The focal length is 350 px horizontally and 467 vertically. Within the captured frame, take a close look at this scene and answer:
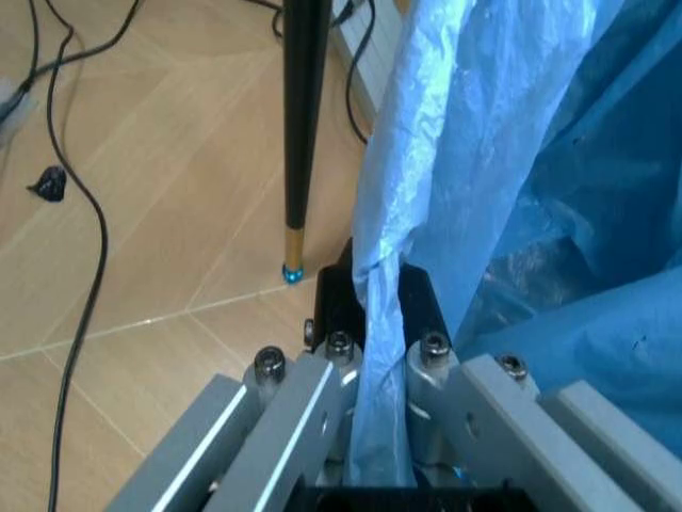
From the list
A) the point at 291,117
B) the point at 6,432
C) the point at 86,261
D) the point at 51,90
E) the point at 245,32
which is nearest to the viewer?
the point at 291,117

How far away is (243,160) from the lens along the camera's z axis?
23.24 inches

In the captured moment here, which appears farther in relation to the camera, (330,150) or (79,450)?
(330,150)

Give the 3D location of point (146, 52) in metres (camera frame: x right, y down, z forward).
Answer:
(-0.378, -0.293, 0.660)

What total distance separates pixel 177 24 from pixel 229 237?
1.301ft

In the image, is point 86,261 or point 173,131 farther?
point 173,131

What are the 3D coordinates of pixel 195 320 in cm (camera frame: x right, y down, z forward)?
(-20.9, 7.1, 49.1)

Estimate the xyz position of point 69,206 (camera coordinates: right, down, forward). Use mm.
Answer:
(-430, -56, 536)

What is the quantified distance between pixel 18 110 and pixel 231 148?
37.2 centimetres

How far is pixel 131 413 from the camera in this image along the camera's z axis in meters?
0.447

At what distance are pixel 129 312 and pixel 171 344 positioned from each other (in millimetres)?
74

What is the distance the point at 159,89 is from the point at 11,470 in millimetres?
484

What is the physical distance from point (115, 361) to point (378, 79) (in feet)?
1.756

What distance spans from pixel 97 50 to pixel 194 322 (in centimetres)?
47.5

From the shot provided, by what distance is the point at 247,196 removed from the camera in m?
0.566

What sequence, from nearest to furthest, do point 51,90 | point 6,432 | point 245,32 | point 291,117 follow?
point 291,117
point 6,432
point 51,90
point 245,32

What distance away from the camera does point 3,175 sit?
0.546 metres

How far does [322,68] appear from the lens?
12.06 inches

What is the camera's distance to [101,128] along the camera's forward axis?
59.1 cm

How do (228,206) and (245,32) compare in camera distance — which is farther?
(245,32)

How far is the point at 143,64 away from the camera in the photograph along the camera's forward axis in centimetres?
64.8

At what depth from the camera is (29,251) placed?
0.506m

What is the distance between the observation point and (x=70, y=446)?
0.429 metres
